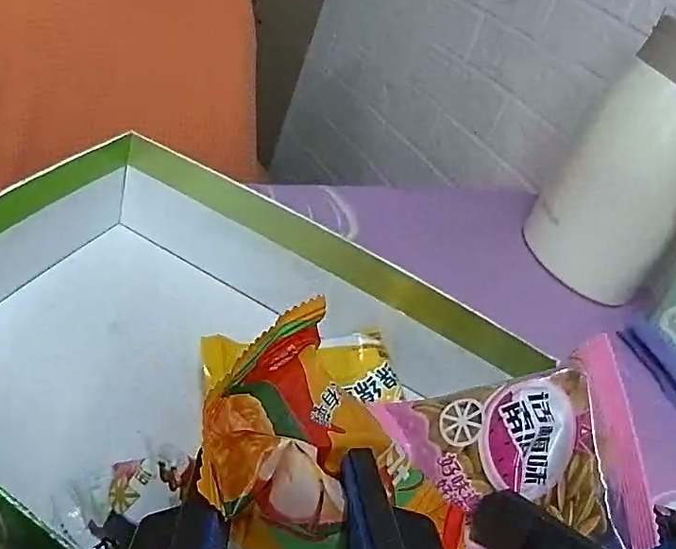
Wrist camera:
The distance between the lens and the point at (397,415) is 7 inches.
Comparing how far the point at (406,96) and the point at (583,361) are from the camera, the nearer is the point at (583,361).
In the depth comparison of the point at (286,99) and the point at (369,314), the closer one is the point at (369,314).
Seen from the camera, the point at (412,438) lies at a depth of 7 inches.
